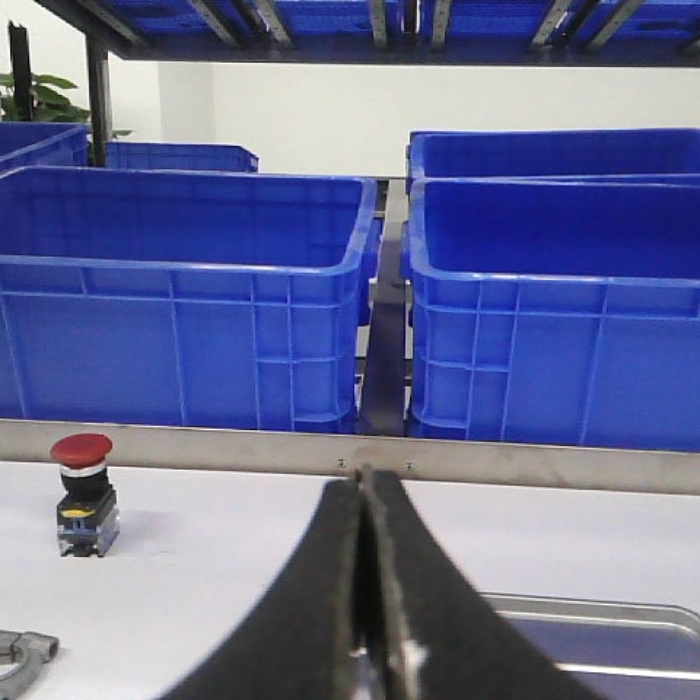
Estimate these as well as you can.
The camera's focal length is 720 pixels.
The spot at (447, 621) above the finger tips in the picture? No.
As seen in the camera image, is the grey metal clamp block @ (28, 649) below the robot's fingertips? Yes.
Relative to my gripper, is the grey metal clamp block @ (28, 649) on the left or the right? Left.
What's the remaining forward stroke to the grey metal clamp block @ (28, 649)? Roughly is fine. About 20cm.
